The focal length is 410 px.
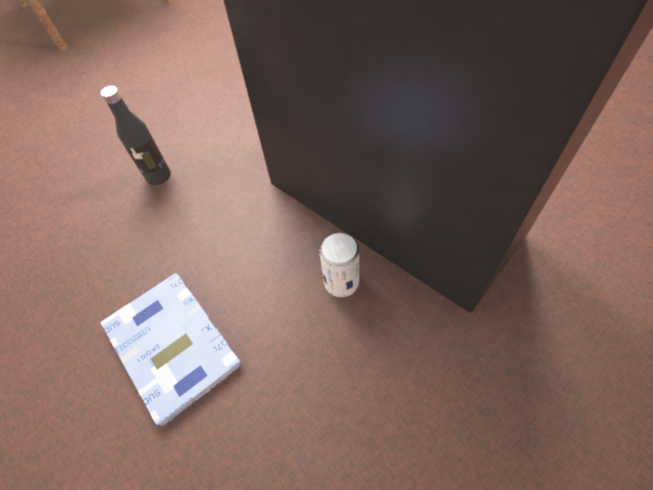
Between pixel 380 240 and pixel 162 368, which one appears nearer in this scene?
pixel 162 368

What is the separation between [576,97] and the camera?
36.4 cm

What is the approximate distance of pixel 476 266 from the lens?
630mm

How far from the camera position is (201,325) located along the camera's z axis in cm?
73.5

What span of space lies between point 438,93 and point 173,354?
58.0 centimetres

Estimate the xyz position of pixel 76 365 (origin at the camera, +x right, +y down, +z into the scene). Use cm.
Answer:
(-44.1, 21.3, 72.8)

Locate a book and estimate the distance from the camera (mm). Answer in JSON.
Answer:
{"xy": [169, 348], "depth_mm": 714}

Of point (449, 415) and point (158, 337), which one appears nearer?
point (449, 415)

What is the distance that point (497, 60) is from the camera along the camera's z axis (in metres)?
0.389

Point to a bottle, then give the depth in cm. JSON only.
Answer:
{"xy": [137, 139], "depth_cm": 84.4}

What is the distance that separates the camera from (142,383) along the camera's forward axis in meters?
0.684

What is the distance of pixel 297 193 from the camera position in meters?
0.876

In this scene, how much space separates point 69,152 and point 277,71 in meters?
0.693

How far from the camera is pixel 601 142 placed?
0.941m

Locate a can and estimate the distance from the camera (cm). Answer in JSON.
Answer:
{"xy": [340, 263], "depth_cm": 66.9}

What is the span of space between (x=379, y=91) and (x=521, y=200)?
0.217 metres

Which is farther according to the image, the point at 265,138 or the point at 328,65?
the point at 265,138

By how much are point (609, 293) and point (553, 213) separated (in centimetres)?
18.6

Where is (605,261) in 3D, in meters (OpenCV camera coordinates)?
(0.522, 0.032, 0.775)

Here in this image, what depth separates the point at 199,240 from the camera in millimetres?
861
